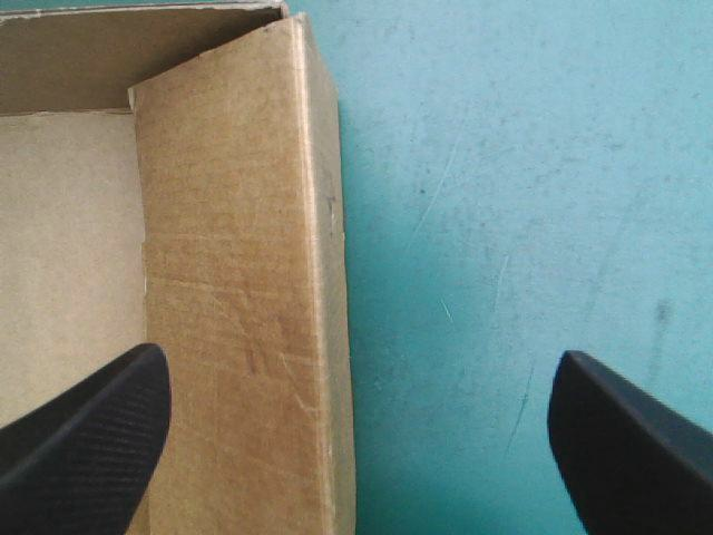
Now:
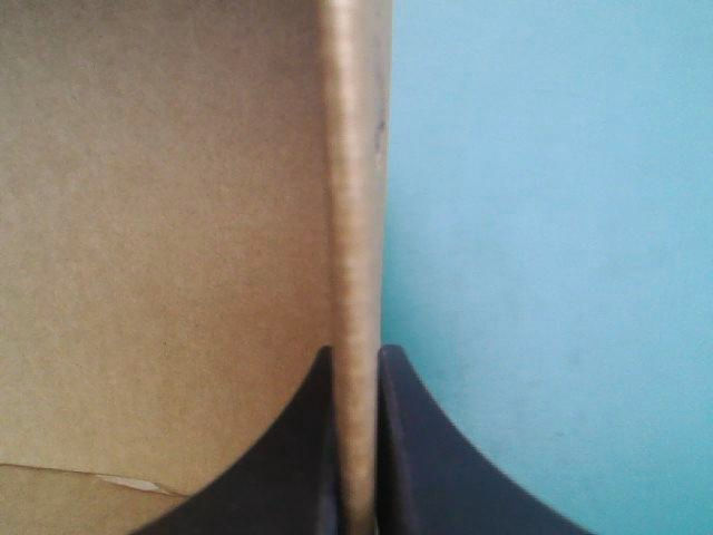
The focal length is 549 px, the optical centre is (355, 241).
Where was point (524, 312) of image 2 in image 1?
out of view
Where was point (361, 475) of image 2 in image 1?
moved
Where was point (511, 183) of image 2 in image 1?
out of view
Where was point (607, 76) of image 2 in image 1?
out of view
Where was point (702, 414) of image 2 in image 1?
out of view
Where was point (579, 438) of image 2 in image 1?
out of view
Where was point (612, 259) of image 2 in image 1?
out of view
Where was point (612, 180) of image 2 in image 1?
out of view
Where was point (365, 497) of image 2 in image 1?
moved
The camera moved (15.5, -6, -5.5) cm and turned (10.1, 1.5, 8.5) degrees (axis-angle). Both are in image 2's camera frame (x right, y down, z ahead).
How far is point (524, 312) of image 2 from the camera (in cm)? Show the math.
In image 1: out of view, so can't triangulate
Depth ≈ 30.1 cm
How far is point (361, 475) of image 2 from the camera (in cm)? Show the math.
In image 1: it moved, so can't triangulate
Depth ≈ 8.5 cm
